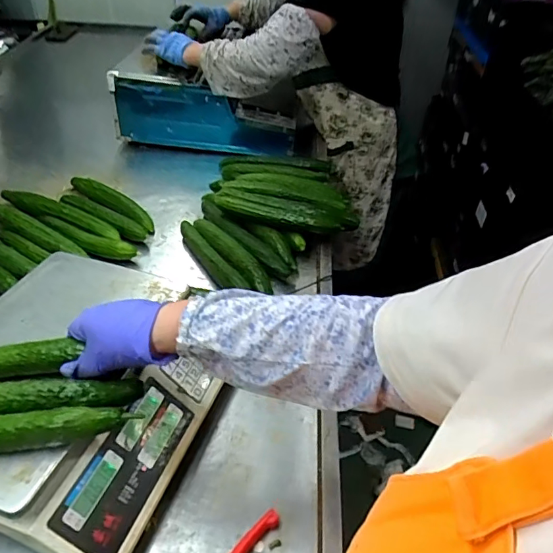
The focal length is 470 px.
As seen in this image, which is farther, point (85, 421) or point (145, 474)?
point (145, 474)

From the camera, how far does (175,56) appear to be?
1.074m

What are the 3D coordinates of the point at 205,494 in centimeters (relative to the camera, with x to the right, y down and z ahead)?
(-8.2, 25.3, 55.1)

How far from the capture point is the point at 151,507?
509 millimetres

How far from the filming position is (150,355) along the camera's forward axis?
17.56 inches

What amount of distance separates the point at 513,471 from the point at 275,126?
101.5 centimetres

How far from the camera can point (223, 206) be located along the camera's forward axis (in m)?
0.891

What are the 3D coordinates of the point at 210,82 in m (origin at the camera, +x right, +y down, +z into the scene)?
(-0.143, -0.420, 1.025)

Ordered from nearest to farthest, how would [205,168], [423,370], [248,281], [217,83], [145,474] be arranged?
[423,370]
[145,474]
[248,281]
[217,83]
[205,168]

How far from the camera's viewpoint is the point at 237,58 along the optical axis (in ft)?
3.074

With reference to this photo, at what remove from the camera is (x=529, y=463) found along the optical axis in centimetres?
19.8

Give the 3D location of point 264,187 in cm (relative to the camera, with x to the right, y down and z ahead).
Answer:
(-2.2, -17.3, 92.3)

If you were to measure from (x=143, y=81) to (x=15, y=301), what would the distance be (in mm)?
638

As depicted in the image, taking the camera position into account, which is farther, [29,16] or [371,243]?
[29,16]

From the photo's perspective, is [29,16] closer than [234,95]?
No

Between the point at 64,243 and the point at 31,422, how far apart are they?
0.454 metres

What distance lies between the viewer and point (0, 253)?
80.5cm

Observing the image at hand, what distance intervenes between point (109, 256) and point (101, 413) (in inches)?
17.48

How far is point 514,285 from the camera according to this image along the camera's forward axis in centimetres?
28.5

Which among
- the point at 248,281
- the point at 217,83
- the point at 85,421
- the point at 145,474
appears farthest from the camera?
the point at 217,83

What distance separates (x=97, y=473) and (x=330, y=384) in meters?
0.263

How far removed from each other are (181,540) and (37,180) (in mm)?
801

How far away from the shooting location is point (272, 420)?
2.045 feet
